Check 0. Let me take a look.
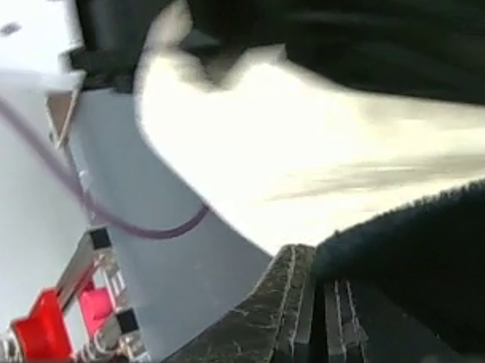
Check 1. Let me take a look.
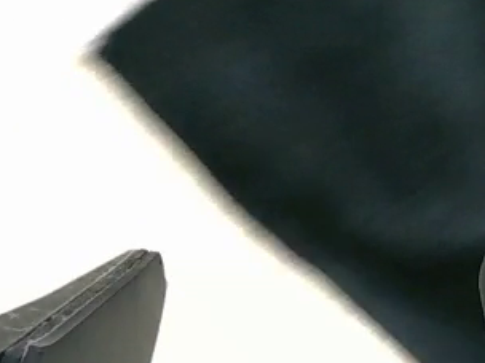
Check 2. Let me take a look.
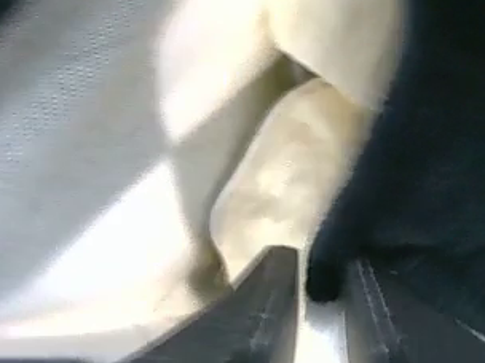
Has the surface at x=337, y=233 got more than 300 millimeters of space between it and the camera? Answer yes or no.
no
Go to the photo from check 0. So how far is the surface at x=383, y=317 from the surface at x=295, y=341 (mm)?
The segment joining the surface at x=383, y=317 and the surface at x=295, y=341 has a length of 15 millimeters.
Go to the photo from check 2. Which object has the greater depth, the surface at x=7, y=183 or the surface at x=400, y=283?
Between the surface at x=7, y=183 and the surface at x=400, y=283, the greater distance from the camera belongs to the surface at x=7, y=183.
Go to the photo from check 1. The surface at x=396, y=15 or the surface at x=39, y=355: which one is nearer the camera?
The surface at x=396, y=15 and the surface at x=39, y=355 differ in depth, and the closer of them is the surface at x=39, y=355.
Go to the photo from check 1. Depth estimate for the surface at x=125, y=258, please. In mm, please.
From the lens, the surface at x=125, y=258 is about 133 millimeters away.
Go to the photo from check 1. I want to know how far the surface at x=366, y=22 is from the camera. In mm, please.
The estimated depth of the surface at x=366, y=22 from the camera is 186 millimeters.
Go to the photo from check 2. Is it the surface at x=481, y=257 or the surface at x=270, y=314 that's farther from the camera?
Ranking the surface at x=481, y=257 and the surface at x=270, y=314 by depth, the farther comes out as the surface at x=481, y=257.
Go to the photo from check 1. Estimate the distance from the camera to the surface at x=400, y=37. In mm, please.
The surface at x=400, y=37 has a depth from the camera of 185 millimeters.
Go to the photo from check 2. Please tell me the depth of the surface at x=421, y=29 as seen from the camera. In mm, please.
The surface at x=421, y=29 lies at roughly 136 millimeters from the camera.
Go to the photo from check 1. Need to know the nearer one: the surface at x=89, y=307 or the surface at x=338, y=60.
Comparing how far the surface at x=89, y=307 and the surface at x=338, y=60 are from the camera, the nearer is the surface at x=89, y=307.
